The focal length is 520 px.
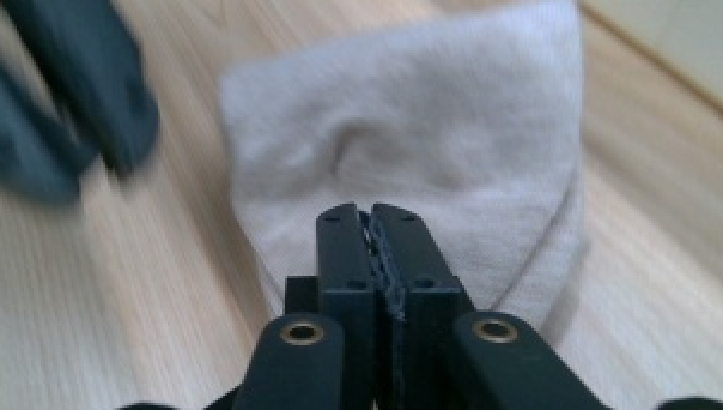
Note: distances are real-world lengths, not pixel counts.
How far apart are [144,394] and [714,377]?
0.419 feet

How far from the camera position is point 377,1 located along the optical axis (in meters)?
0.20

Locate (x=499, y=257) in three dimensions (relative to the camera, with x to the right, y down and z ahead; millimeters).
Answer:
(27, 11, 107)

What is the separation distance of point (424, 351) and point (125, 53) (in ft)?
0.23

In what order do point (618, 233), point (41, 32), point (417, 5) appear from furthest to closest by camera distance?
1. point (417, 5)
2. point (618, 233)
3. point (41, 32)

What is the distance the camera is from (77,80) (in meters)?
0.08

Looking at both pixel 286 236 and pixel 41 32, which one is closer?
pixel 41 32

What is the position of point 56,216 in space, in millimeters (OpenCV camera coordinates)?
(-93, 4, 152)

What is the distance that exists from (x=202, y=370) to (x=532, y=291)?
7.8 centimetres

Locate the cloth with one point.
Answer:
(424,128)

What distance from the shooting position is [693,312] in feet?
0.41

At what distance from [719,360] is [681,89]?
8.6 cm

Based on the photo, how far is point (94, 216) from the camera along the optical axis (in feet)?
0.49

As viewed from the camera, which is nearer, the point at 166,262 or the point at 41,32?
the point at 41,32

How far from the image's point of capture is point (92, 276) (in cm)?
13.9

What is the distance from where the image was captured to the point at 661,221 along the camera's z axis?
0.14 meters

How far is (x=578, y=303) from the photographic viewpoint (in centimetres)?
12.8

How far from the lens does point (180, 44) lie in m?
0.20
